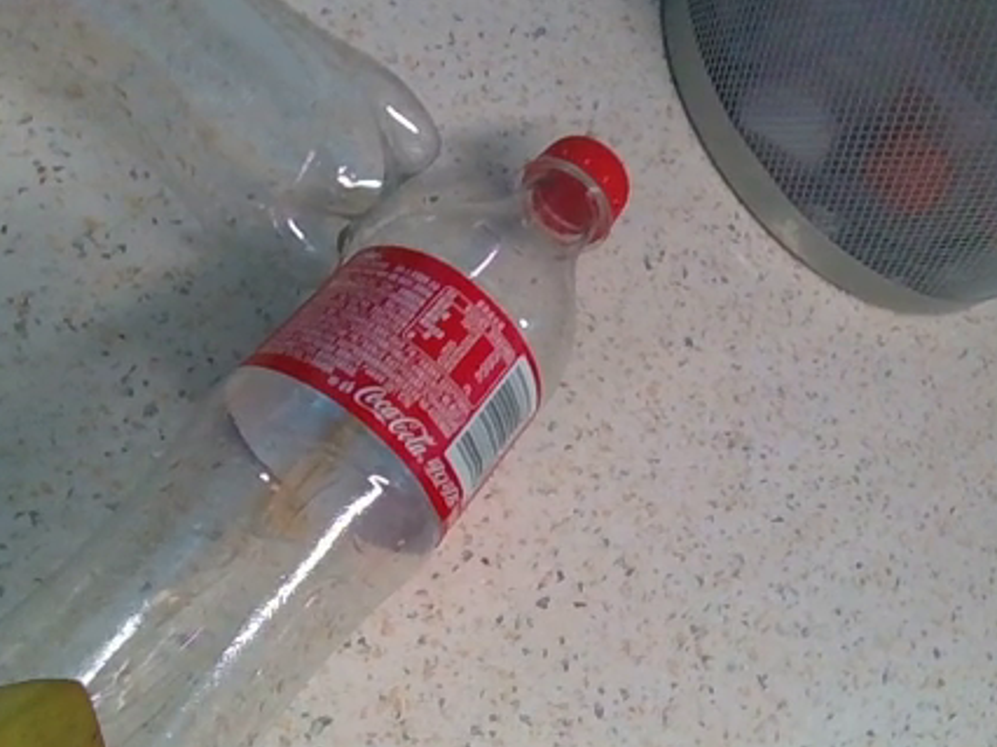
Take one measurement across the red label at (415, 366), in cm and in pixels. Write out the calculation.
Physical size ≈ 5.6 cm
Edges: (320, 291), (509, 442)
Size in the image = √((509 - 320)² + (442 - 291)²) = 242 px
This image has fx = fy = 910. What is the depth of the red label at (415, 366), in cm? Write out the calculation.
Distance = focal length × physical size / size in the image = 910 × 5.6 / 242 = 21.1 cm
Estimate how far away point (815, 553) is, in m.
0.316
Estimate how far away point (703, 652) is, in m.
0.282
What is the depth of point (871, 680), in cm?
30.8
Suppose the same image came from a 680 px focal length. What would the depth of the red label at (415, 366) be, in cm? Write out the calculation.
Distance = focal length × physical size / size in the image = 680 × 5.6 / 242 = 15.7 cm
